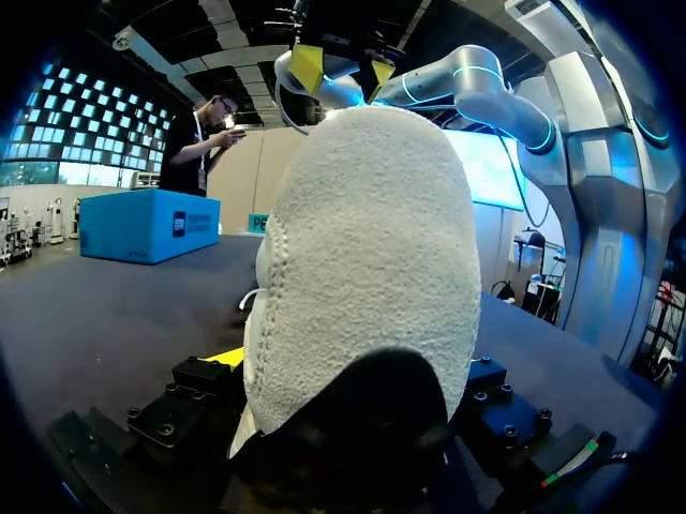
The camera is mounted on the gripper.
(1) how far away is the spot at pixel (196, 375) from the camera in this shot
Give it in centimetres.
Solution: I'd say 6.7 cm.
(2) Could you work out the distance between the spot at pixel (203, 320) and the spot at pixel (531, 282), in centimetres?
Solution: Roughly 268.0 cm.
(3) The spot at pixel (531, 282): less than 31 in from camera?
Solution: Nope
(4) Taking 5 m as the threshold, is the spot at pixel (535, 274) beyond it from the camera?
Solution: Nope
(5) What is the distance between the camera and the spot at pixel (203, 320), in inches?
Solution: About 7.0 in from the camera.
